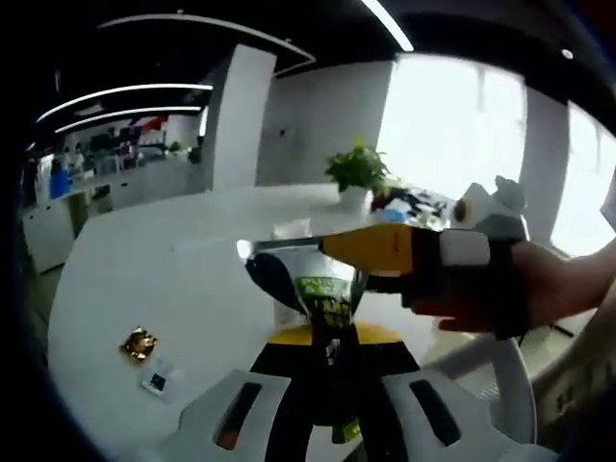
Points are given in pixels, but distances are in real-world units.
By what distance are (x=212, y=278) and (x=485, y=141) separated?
8.258ft

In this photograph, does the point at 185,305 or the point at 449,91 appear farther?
the point at 449,91

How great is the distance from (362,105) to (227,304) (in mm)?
2704

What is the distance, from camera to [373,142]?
229.6cm

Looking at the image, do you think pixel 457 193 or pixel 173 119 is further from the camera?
pixel 173 119

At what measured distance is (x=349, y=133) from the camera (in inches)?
95.23

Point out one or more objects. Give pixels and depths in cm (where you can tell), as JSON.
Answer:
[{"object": "potted plant", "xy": [356, 171], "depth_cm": 96.7}, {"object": "small white packet", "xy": [160, 380]}, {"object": "table", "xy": [144, 269]}]

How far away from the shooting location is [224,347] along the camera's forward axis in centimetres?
24.2

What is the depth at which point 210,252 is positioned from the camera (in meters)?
0.465

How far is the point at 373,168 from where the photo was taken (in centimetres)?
97.0

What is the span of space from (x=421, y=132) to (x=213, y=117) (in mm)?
2608

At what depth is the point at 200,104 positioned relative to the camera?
3.545 m

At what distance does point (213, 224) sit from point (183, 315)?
411 millimetres

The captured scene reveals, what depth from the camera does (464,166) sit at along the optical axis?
175.5cm

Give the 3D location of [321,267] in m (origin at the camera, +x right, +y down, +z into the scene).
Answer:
(-0.003, 0.019, 0.130)

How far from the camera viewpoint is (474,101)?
1.424 metres

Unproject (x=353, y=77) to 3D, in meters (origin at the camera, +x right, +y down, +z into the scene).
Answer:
(0.364, -2.169, 2.140)

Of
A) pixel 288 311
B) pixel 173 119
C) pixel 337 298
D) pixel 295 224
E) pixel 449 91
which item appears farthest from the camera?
pixel 173 119
